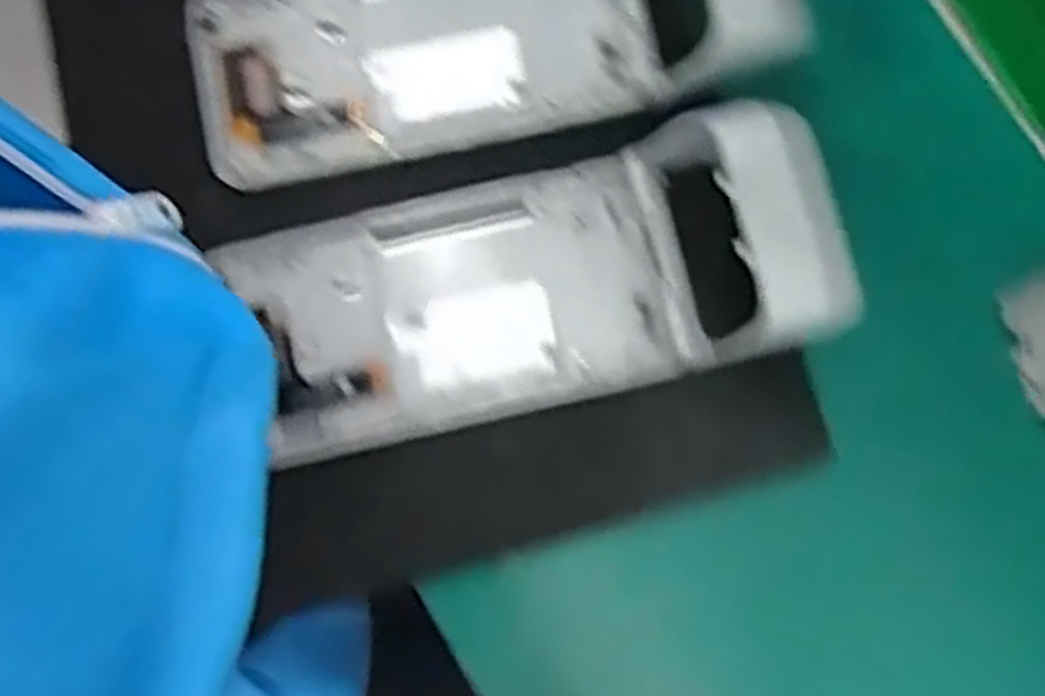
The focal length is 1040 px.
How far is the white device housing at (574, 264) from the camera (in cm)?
37.2
